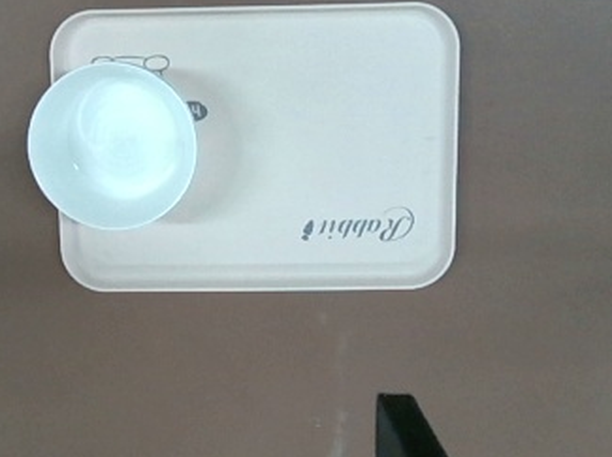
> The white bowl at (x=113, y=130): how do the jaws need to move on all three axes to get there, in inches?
That's 2.4 inches to the left, 1.2 inches up and 15.3 inches forward.
